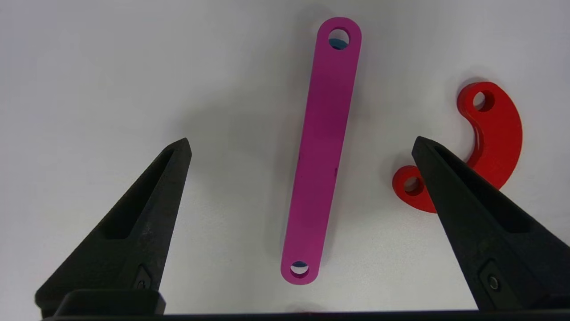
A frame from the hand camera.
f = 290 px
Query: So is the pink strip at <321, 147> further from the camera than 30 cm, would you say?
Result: no
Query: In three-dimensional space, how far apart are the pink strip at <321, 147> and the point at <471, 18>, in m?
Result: 0.096 m
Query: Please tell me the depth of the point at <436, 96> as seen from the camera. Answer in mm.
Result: 144 mm
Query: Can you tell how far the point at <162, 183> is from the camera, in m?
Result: 0.092 m
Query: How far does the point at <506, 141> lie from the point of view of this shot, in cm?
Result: 13.8 cm
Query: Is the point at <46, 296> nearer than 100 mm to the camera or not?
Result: yes
